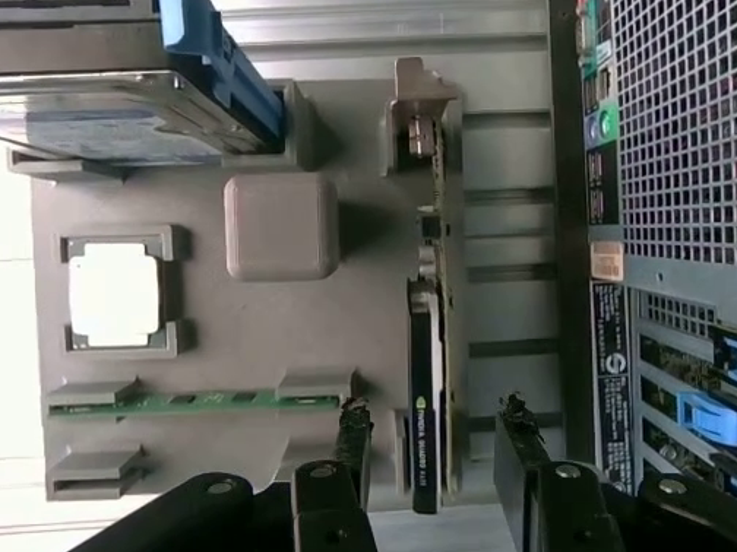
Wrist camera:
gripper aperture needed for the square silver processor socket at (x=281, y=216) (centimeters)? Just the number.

3.0

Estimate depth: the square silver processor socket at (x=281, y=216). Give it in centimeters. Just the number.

15.3

